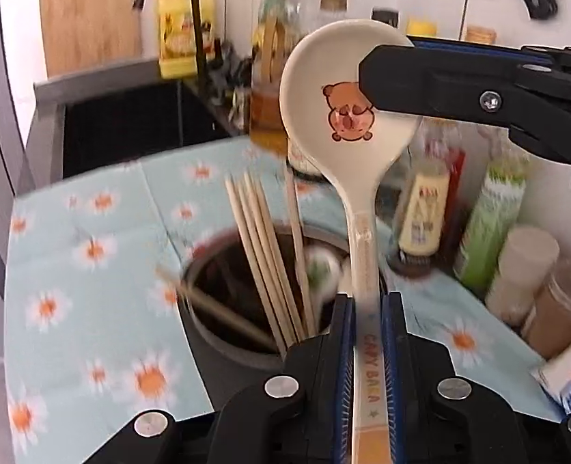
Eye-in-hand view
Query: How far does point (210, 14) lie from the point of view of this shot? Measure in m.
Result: It's about 0.944 meters away.
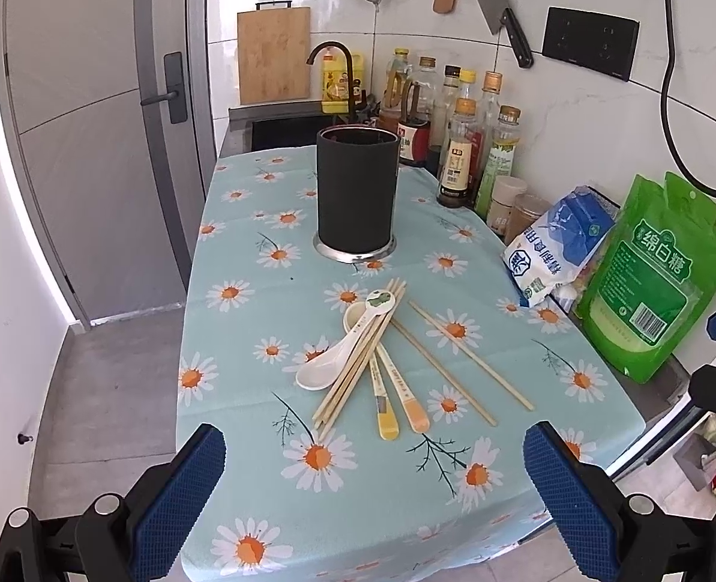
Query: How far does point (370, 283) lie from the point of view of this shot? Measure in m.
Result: It's about 0.469 meters away.
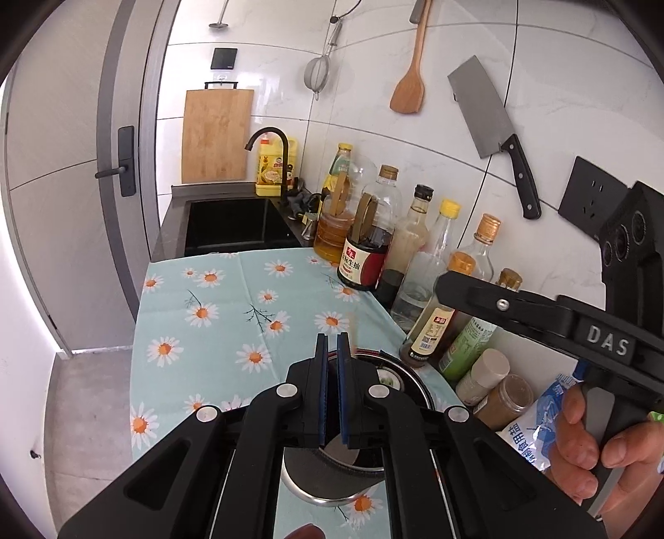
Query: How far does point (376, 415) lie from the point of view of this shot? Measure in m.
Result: It's about 0.074 meters away.
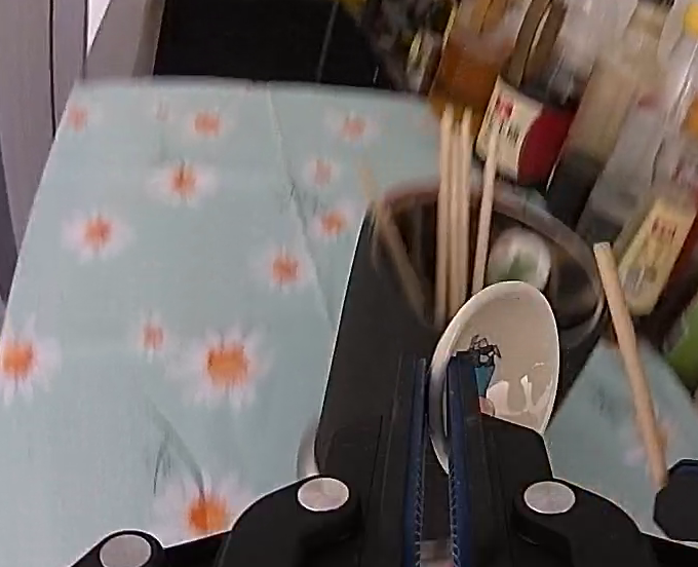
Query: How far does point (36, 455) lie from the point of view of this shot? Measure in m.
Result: It's about 0.316 meters away.
